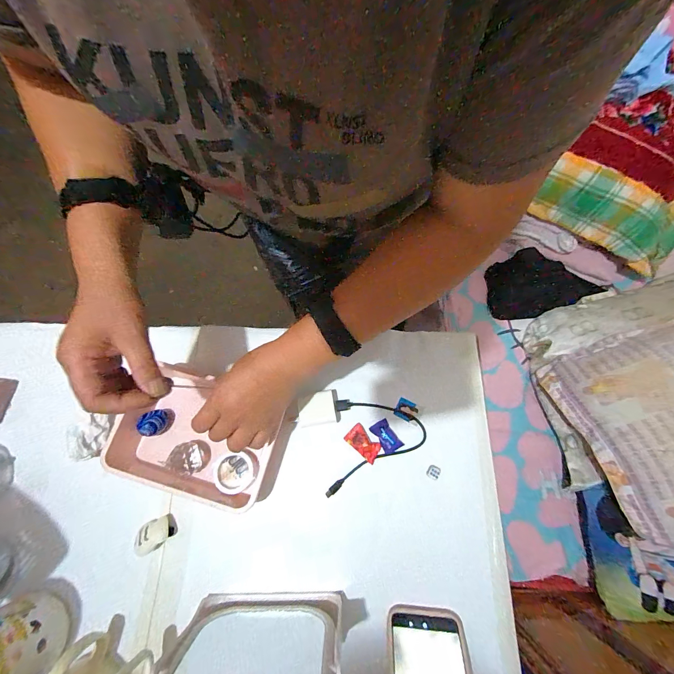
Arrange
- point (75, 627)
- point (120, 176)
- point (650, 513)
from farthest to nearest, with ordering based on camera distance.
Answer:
point (650, 513)
point (75, 627)
point (120, 176)

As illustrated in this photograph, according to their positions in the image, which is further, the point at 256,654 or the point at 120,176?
the point at 256,654

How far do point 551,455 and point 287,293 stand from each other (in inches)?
26.64

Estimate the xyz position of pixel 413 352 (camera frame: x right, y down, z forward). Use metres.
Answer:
(0.112, 0.022, 0.476)

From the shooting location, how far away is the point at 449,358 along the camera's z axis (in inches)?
18.62

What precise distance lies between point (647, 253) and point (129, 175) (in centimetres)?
103.7

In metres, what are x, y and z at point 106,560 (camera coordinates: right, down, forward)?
(-0.304, 0.294, 0.426)

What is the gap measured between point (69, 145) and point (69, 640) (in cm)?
53.6

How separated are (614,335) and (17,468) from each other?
103.7cm

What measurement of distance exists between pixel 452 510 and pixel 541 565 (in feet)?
1.251

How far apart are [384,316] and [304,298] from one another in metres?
0.088

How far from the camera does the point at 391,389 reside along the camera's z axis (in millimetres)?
461

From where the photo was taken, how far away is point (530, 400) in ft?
2.417

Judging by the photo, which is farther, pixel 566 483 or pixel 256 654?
pixel 566 483

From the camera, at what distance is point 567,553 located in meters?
0.620

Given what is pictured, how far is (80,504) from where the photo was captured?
445mm

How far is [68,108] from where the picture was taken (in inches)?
10.94

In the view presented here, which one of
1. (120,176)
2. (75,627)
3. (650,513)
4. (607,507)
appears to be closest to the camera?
(120,176)

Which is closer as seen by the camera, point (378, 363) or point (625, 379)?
point (378, 363)

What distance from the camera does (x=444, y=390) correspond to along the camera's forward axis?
45.9 cm

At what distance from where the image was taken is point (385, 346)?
477mm

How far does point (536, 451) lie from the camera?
0.688 metres

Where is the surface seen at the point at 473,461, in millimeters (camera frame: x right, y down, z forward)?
(177, 163, 422)
